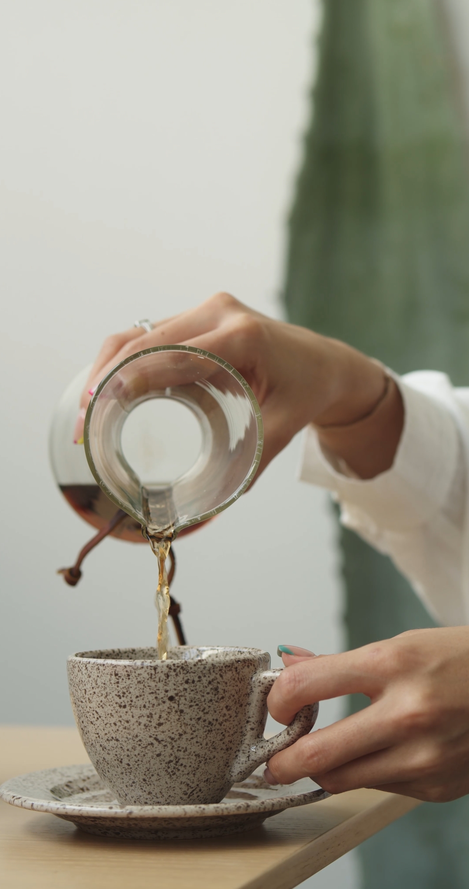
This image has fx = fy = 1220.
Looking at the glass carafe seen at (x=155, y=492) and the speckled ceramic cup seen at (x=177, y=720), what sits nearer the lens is the speckled ceramic cup.
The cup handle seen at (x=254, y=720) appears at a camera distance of 0.52 m.
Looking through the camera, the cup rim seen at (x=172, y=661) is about 0.50 m away.
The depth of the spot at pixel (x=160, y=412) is 0.68 m.
